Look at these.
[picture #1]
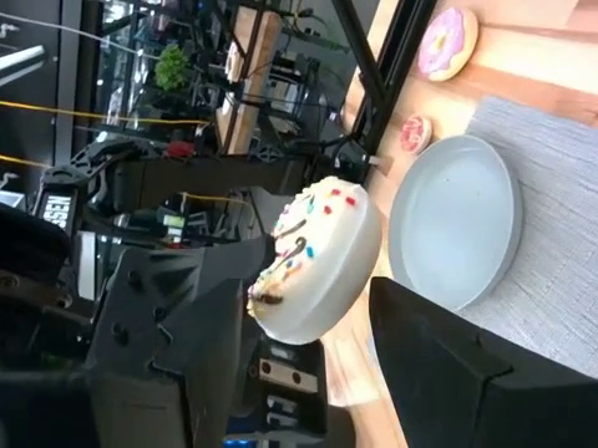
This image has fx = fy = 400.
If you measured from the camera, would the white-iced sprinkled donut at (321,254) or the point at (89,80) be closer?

white-iced sprinkled donut at (321,254)

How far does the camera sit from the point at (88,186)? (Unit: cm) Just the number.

42.3

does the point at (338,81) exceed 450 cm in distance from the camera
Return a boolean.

False

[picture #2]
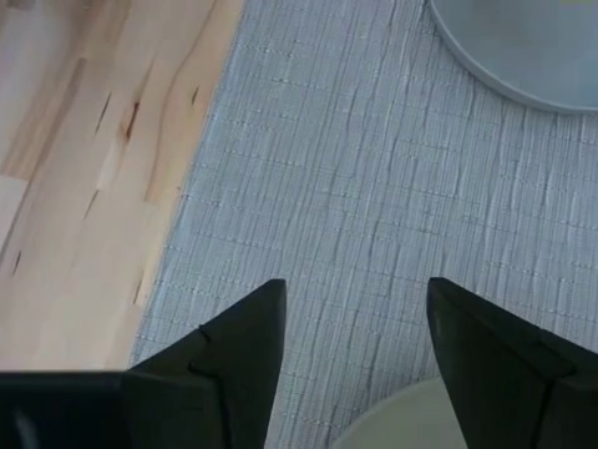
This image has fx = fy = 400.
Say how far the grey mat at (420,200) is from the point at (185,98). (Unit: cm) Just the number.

16.8

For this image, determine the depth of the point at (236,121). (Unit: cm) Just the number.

26.7

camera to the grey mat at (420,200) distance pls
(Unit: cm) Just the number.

24.5

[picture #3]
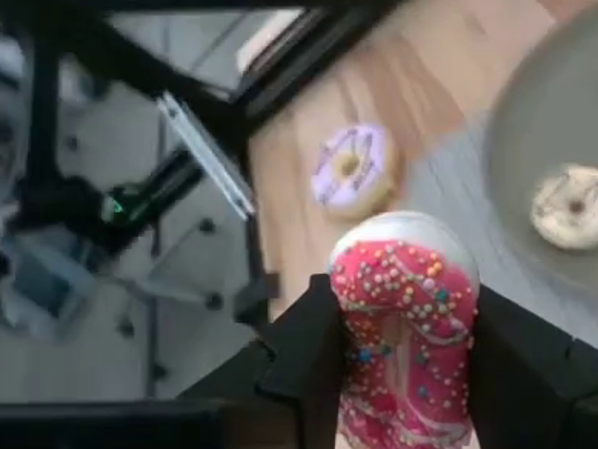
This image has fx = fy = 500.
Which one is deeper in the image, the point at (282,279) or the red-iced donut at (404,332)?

point at (282,279)

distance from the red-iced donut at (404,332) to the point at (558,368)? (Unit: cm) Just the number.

2.9

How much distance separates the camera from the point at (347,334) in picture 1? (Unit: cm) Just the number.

68.1

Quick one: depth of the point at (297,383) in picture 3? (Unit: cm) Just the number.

6.3

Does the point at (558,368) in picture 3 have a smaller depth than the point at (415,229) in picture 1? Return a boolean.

True

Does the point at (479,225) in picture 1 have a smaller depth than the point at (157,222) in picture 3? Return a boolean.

True

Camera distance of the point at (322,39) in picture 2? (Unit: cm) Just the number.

27.5

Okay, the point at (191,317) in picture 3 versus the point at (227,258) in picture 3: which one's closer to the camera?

point at (227,258) in picture 3

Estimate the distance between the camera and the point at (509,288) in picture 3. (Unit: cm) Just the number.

29.9

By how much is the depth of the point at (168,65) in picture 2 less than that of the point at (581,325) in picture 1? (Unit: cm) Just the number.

4.4

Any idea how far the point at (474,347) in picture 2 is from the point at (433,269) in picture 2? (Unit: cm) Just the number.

16.5

